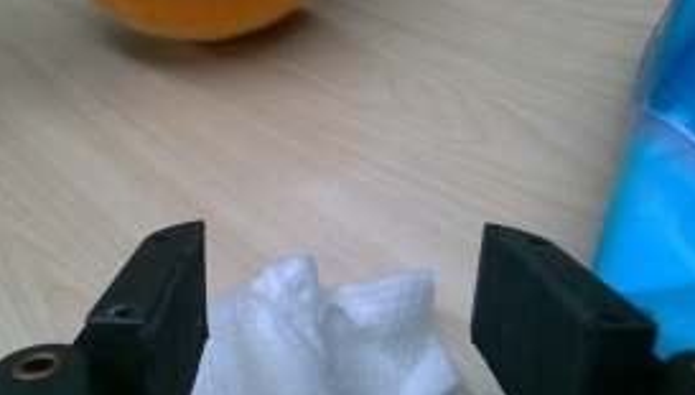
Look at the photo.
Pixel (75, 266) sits 209 millimetres from the camera.
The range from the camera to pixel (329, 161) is 239 millimetres.
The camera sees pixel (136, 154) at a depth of 252 millimetres.
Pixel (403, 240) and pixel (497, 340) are 111 millimetres apart.
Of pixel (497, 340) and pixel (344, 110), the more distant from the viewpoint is pixel (344, 110).
